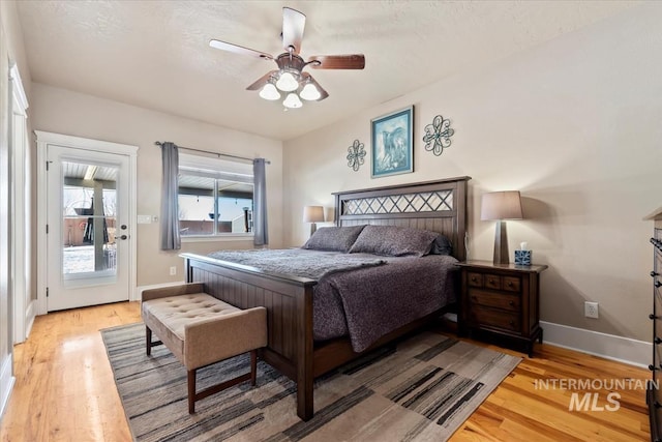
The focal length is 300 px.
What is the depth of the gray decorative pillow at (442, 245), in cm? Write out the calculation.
Endpoints: (429, 252), (452, 252)
True size ≈ 23.7 cm
Size in pixels = 452 - 429 = 23 px
Depth = focal length * true size / size in pixels = 300 * 23.7 / 23 = 309.1 cm
